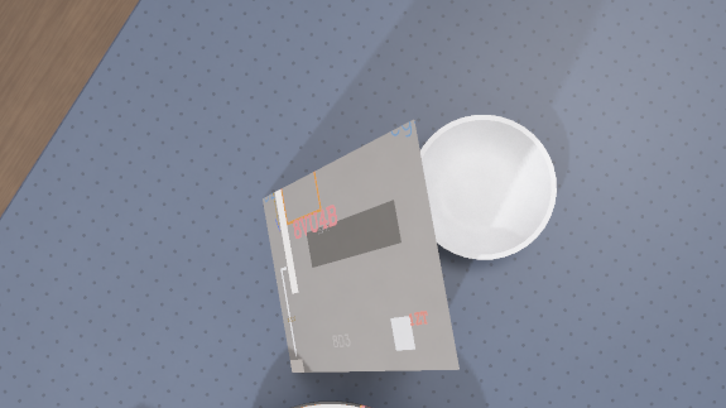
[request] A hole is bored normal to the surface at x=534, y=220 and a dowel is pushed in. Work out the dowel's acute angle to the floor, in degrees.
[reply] 42
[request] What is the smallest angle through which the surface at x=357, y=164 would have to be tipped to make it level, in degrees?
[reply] 60
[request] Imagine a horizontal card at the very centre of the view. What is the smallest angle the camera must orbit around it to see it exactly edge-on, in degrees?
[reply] 83
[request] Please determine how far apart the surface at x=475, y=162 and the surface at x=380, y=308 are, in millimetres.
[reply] 141
